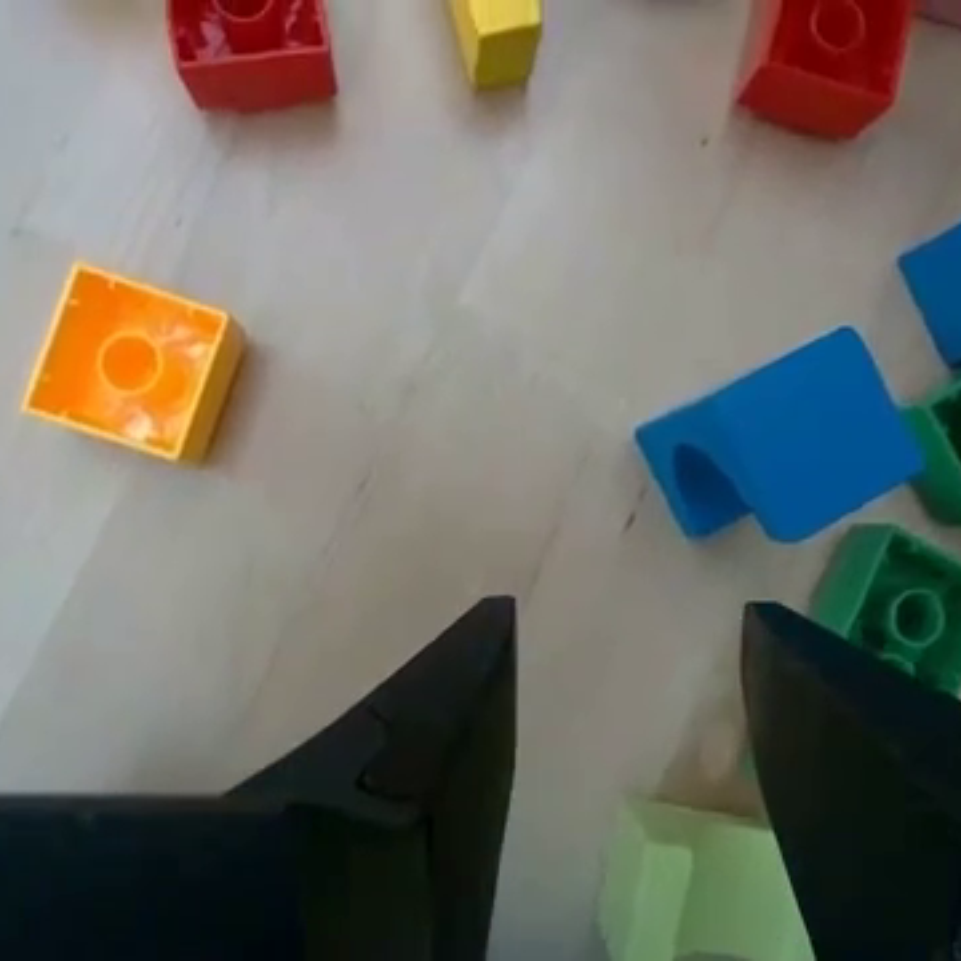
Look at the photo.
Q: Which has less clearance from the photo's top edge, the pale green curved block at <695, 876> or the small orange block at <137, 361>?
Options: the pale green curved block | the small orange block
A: the small orange block
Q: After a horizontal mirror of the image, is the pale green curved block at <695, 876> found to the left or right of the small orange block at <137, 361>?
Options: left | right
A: left
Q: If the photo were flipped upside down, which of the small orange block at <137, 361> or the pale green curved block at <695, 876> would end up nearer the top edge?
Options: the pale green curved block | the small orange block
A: the pale green curved block
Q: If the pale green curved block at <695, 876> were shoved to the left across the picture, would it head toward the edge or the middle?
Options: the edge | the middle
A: the middle
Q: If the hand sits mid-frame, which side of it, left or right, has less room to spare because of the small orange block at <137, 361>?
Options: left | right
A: left
